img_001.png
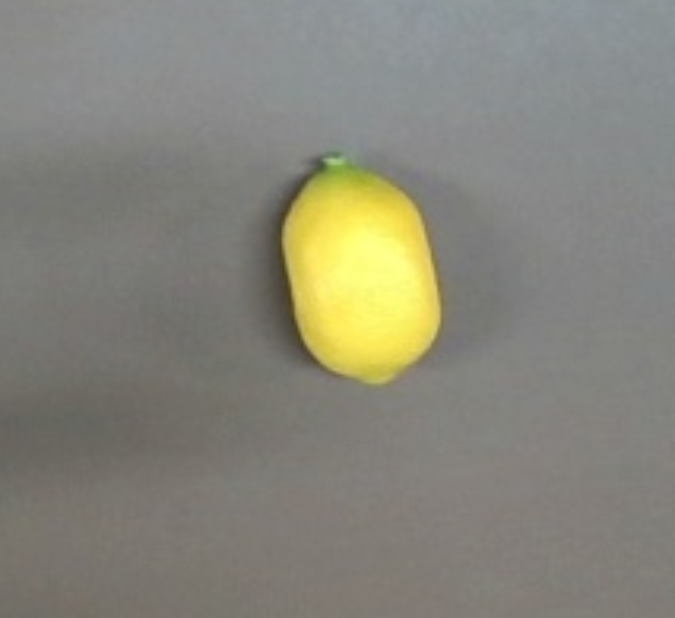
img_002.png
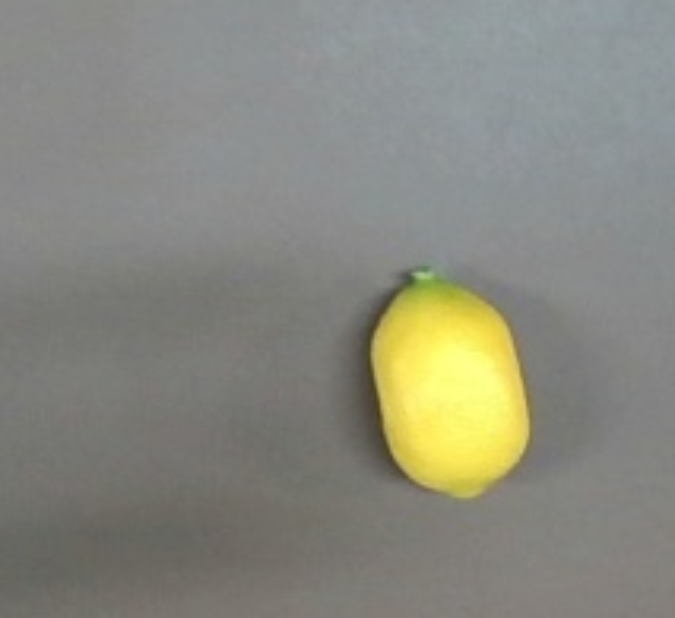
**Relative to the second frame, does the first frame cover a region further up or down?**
Down

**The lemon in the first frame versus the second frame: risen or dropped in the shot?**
Risen

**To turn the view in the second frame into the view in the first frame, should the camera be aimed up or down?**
Down

